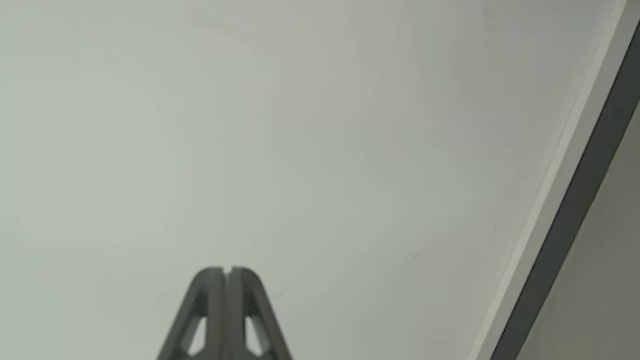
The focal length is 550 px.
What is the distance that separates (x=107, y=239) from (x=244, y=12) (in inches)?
11.37

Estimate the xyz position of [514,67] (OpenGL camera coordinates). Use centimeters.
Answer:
(19.7, 11.5, -60.3)

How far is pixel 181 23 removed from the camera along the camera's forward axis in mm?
509

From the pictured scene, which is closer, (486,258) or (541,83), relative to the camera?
(541,83)

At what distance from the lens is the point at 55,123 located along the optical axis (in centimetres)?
51.9

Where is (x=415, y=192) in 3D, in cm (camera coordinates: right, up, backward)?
(10.5, -1.5, -64.2)

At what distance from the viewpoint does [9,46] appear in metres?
0.48

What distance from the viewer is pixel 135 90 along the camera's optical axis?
20.65 inches

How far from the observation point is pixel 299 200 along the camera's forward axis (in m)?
0.61

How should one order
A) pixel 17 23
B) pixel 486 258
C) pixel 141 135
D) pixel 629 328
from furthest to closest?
pixel 486 258
pixel 629 328
pixel 141 135
pixel 17 23

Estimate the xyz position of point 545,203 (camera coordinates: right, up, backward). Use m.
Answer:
(0.258, -0.029, -0.677)

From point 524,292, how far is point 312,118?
373mm

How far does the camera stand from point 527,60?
60.3 centimetres

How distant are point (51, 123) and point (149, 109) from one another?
0.10m

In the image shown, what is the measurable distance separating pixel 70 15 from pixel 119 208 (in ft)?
0.68

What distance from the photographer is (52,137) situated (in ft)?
1.72

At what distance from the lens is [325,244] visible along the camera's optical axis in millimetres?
647

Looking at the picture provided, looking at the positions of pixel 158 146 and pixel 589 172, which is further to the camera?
pixel 589 172

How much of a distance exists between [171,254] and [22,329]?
0.703 feet

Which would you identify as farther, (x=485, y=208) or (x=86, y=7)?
(x=485, y=208)

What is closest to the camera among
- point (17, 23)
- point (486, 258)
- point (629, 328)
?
point (17, 23)

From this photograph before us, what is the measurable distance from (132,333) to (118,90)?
311 mm

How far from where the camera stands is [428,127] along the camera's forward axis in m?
0.61
